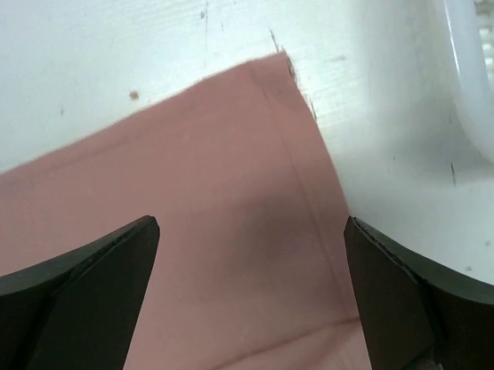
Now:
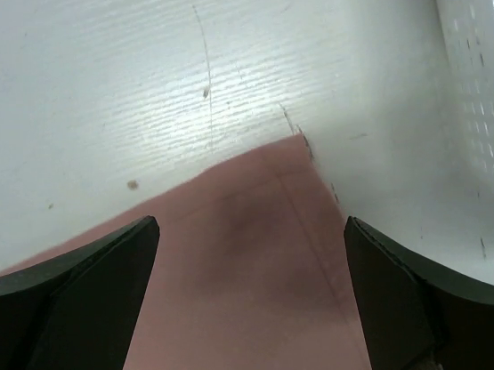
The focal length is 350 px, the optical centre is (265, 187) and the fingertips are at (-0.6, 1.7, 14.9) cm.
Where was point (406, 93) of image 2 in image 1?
[383, 20]
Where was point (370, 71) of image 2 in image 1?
out of view
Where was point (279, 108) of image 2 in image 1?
[266, 28]
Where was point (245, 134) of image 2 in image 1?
[235, 51]
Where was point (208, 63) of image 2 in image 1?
out of view
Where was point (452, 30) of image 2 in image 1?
out of view
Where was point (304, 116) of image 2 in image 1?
[289, 37]
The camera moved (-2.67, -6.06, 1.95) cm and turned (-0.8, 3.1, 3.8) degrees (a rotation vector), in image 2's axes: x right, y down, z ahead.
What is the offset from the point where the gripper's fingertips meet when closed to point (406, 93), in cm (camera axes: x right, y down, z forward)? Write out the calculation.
Same point in image 1: (383, 20)
Lens distortion: small
With the camera's turn undone = (383, 20) rotated by (0.8, -3.1, -3.8) degrees = (352, 10)
Disparity in y = 10 - 93 = -83 px
Pixels from centre = 10 - 187 = -177 px
Depth = (focal length * move down - pixels from centre * move ahead) / disparity = (350 * (-6.06) - (-177) * 1.95) / (-83) = (-2121 - (-345.15)) / (-83) = -1775.85 / (-83) = 21.4 cm
Right of the camera = (x - centre x) * depth / focal length = (406 - 265) * 21.4 / 350 = 8.6 cm
Down from the camera = (y - centre y) * depth / focal length = (93 - 187) * 21.4 / 350 = -5.7 cm
From the fingertips = (right, down, depth) - fingertips = (8.6, -5.7, 21.4) - (-0.6, 1.7, 14.9) = (9.2, -7.4, 6.5) cm
Between the fingers? no
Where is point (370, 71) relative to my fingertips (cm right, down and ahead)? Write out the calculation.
Same point in image 1: out of view, so can't triangulate
Depth ~ 20.6 cm
Right of the camera = (x - centre x) * depth / focal length = (370 - 265) * 20.6 / 350 = 6.2 cm
Down from the camera = (y - centre y) * depth / focal length = (71 - 187) * 20.6 / 350 = -6.8 cm
From the fingertips = (right, down, depth) - fingertips = (6.2, -6.8, 20.6) - (-0.6, 1.7, 14.9) = (6.8, -8.5, 5.7) cm
Between the fingers? no
